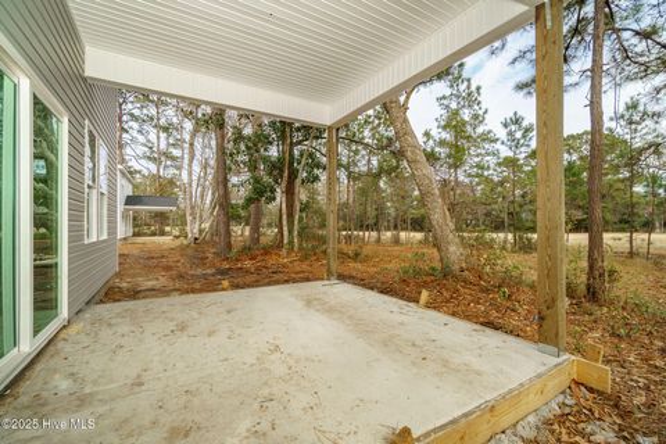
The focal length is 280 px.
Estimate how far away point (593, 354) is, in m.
2.31
